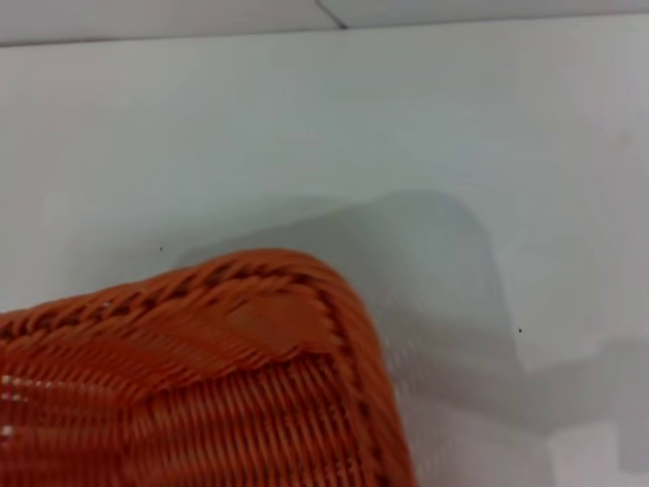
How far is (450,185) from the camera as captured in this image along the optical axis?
28.1 cm

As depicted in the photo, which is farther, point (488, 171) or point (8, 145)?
point (8, 145)

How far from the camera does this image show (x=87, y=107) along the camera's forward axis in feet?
1.330

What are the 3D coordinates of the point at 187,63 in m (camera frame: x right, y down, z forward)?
(-0.085, -0.107, 0.365)

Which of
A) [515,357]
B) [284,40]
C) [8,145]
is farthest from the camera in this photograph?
[8,145]

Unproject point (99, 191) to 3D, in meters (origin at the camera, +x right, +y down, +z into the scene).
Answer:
(-0.145, -0.034, 0.388)

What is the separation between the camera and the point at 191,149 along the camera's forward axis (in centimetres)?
35.3

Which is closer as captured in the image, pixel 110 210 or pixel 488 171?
pixel 488 171

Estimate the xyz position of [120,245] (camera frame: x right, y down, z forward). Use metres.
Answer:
(-0.127, 0.000, 0.372)

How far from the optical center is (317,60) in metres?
0.319

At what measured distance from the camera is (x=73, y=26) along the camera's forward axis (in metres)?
0.389

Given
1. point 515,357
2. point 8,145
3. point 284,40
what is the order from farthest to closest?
point 8,145
point 284,40
point 515,357

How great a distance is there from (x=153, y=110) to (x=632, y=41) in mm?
260

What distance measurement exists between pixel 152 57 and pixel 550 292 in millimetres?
271

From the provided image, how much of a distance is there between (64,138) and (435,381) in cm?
29.6

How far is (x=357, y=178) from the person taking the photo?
0.979 feet

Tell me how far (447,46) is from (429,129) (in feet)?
0.135

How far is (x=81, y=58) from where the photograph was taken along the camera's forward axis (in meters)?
0.415

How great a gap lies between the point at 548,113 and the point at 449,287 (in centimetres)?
9.0

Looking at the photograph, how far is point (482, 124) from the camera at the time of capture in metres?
0.285

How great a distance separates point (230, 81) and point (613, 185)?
20.5cm

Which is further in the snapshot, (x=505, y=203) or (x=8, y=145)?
(x=8, y=145)

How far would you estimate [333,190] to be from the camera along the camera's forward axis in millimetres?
304
